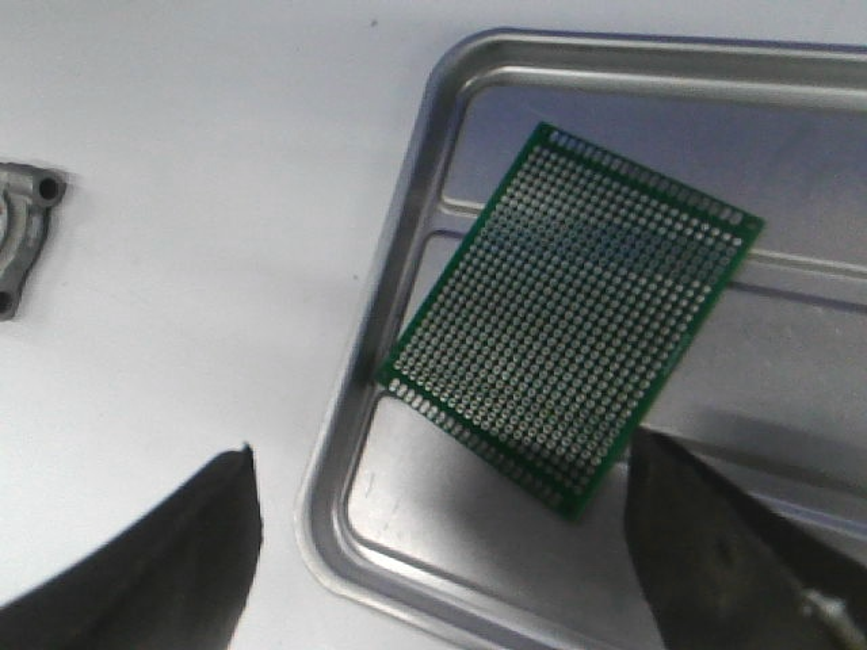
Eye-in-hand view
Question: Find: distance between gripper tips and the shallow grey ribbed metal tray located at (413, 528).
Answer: The distance from the fingertips to the shallow grey ribbed metal tray located at (413, 528) is 52 mm.

